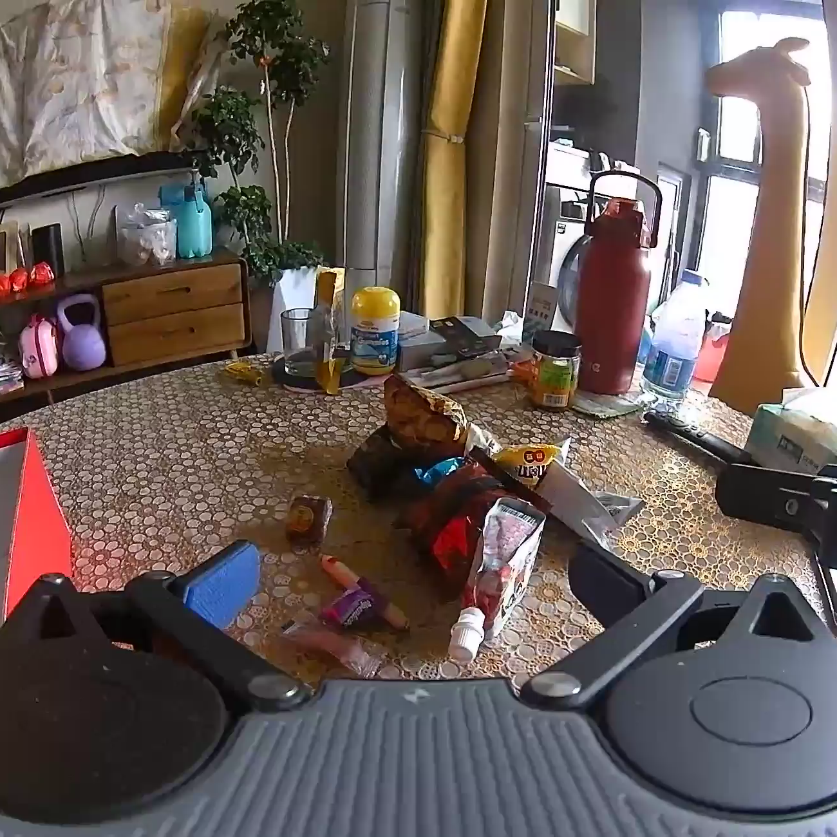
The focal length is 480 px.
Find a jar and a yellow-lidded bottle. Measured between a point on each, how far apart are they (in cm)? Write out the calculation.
Jar: pixel (557, 349), depth: about 53.6 cm
Yellow-lidded bottle: pixel (375, 306), depth: about 57.9 cm
Offset in the image plane: about 22.1 cm
Depth offset = 57.9 - 53.6 = 4.3 cm
Distance = sqrt(offset in the image plane^2 + depth offset^2) = sqrt(22.1^2 + 4.3^2) = 22.5 cm
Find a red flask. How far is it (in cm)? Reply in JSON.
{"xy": [614, 259], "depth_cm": 54.8}
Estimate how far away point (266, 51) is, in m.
1.267
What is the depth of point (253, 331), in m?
1.670
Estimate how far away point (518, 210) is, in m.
1.540
